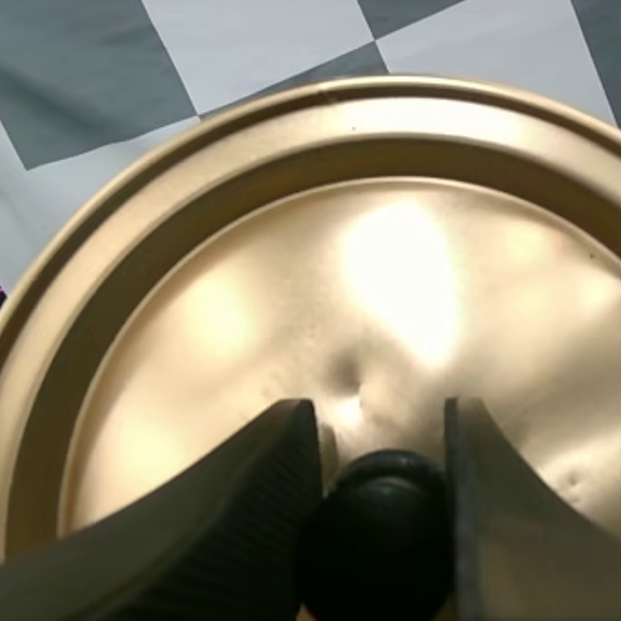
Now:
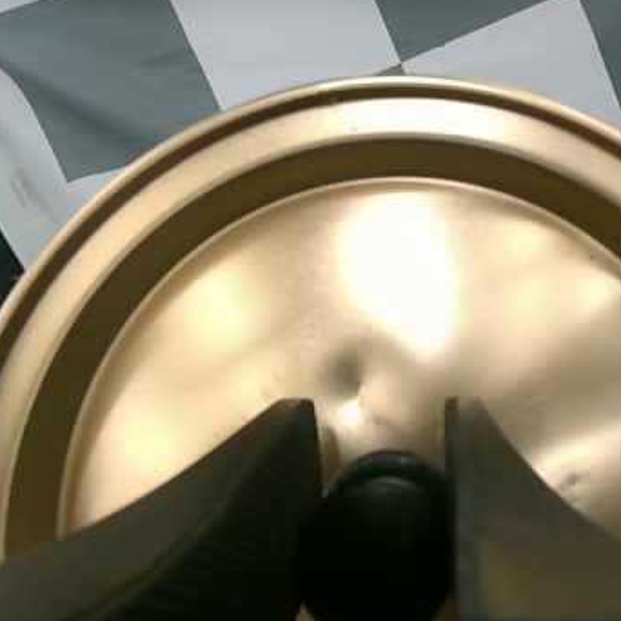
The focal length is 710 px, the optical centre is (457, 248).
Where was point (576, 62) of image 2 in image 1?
[556, 38]
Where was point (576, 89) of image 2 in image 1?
[556, 66]
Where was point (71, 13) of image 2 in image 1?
out of view
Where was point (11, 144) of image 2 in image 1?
out of view
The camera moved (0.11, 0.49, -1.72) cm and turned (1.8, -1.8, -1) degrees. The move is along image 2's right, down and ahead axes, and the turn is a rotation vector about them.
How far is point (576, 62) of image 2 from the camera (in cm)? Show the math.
Match in image 1: (556, 38)
Lens distortion: small
Corrected for the turn = (556, 38) rotated by (-1.8, 1.8, 1) degrees = (581, 63)
Parallax in x = 581 − 576 = 5 px, too small to triangulate
Estimated depth ≈ 61.3 cm
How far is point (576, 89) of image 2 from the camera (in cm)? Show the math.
Match in image 1: (556, 66)
Lens distortion: small
Corrected for the turn = (556, 66) rotated by (-1.8, 1.8, 1) degrees = (581, 91)
Parallax in x = 581 − 576 = 5 px, too small to triangulate
Estimated depth ≈ 61.8 cm
